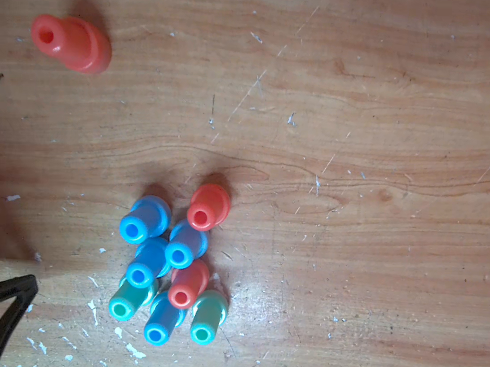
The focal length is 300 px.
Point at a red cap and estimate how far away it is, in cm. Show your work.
Position in the image: (68, 39)
Opposite edges: (62, 62), (81, 20)
Size in pixels = sqrt((81 - 62)**2 + (62 - 20)**2) = 46 px
True size ~ 2.5 cm
Distance = focal length * true size / size in pixels = 300 * 2.5 / 46 = 16.3 cm
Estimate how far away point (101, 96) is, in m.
0.193
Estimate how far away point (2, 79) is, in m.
0.192
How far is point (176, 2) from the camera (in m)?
0.178
